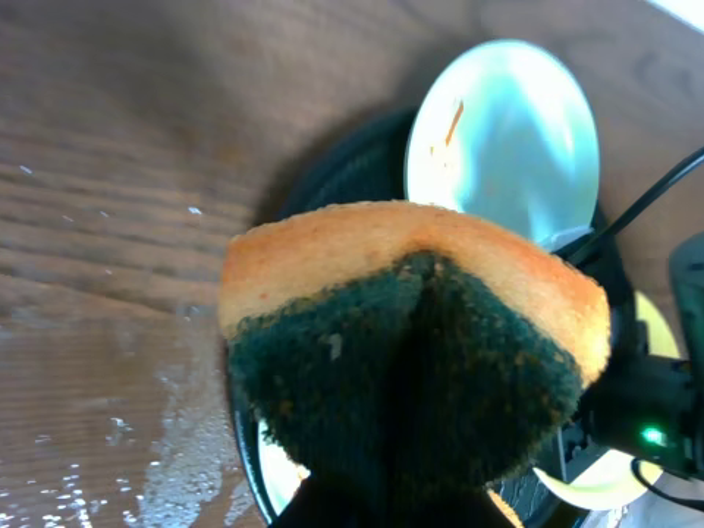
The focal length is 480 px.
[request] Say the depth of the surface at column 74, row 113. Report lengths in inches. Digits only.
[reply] 10.0
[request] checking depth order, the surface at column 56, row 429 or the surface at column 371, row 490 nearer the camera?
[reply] surface at column 371, row 490
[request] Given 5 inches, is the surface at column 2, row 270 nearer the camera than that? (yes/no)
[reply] no
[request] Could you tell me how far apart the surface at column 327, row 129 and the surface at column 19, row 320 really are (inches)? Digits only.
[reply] 7.8
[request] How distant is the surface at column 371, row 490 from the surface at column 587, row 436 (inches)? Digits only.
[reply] 9.4
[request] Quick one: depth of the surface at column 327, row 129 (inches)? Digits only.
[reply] 12.5
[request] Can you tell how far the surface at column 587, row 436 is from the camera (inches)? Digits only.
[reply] 10.0
